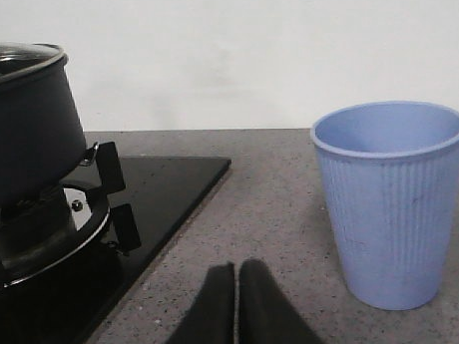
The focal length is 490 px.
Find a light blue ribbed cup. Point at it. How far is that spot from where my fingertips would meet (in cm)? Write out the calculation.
Where the fingertips would meet: pixel (241, 298), depth ≈ 11.7 cm
Light blue ribbed cup: pixel (390, 156), depth ≈ 23.0 cm
Ahead = object depth − fingertip depth = 23.0 − 11.7 = 11.3 cm
Right of the fingertips ≈ 7.1 cm
Down from the fingertips ≈ -3.7 cm
Straight-line distance = √(ahead² + right² + down²) = √(11.3² + 7.1² + (-3.7)²) = 13.8 cm
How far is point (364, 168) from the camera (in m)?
0.238
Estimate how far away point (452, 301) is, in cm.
28.5
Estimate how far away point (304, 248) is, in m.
0.357
